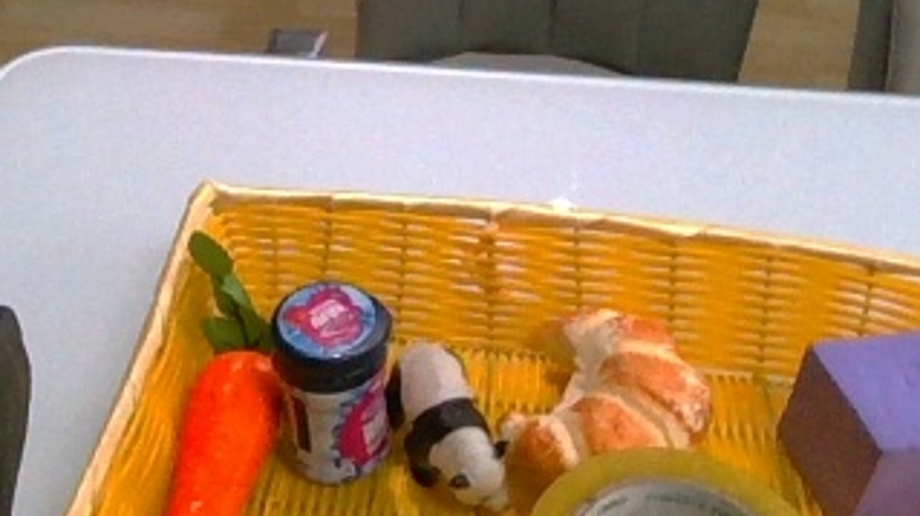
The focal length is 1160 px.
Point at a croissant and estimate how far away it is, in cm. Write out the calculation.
Pixel: (635, 393)
Edges: (499, 437), (683, 360)
Size in the image = √((683 - 499)² + (437 - 360)²) = 199 px
Real size ≈ 8.6 cm
Distance from the camera = focal length · real size / size in the image = 1160 · 8.6 / 199 = 50.1 cm
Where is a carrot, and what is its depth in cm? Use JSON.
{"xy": [232, 416], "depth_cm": 48.0}
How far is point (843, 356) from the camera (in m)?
0.483
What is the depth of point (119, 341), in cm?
59.2
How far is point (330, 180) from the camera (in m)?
0.720
